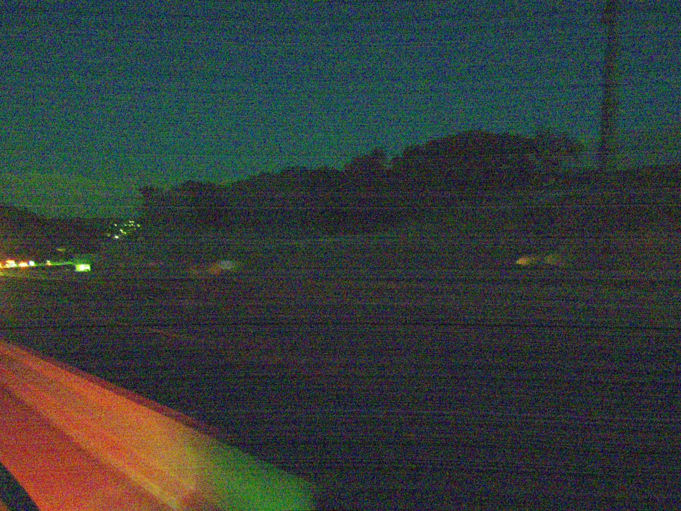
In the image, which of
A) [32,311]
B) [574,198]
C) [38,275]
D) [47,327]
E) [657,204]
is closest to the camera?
[47,327]

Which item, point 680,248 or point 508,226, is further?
point 508,226

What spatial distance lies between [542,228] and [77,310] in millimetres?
72237

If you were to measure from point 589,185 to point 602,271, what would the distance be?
28.2 m

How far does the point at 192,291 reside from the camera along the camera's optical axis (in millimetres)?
15324

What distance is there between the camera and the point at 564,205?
7467cm

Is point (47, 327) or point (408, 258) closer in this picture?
point (47, 327)

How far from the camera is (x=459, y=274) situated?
67800 mm

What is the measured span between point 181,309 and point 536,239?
223 ft

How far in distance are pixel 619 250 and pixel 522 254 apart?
1274 cm

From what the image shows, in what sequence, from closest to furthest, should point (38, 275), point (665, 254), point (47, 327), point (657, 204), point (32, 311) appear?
point (47, 327) < point (32, 311) < point (38, 275) < point (665, 254) < point (657, 204)

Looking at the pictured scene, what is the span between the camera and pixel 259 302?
14266 millimetres

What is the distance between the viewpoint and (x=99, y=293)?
813 inches

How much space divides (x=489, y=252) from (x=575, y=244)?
499 inches

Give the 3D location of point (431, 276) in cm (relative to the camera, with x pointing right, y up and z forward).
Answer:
(1502, -328, 7059)

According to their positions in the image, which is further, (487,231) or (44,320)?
(487,231)

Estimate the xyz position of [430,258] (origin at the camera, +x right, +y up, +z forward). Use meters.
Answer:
(15.89, -0.50, 76.07)

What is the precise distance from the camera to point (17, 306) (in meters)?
14.6

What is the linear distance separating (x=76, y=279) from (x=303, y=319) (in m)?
19.2

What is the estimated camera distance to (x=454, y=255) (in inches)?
2991

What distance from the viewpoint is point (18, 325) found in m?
9.97

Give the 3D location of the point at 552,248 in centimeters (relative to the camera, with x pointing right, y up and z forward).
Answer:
(3282, 115, 6705)

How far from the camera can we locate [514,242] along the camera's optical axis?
7222cm
